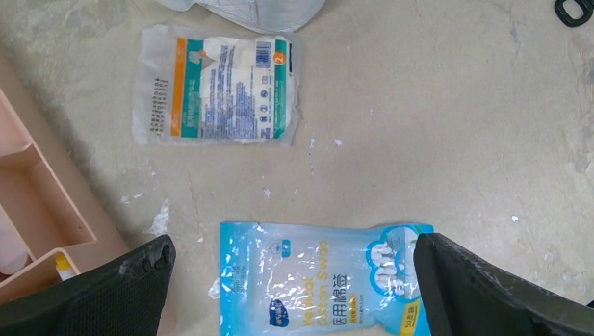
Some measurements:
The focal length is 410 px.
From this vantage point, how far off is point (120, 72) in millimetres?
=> 342 mm.
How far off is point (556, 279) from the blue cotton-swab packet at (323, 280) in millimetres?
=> 204 mm.
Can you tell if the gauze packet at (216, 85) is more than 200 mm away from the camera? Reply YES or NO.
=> YES.
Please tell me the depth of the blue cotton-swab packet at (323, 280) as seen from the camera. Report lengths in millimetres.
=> 317 mm.
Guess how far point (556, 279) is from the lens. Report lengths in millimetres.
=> 338 mm.
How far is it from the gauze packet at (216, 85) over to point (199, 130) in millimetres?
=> 38 mm.
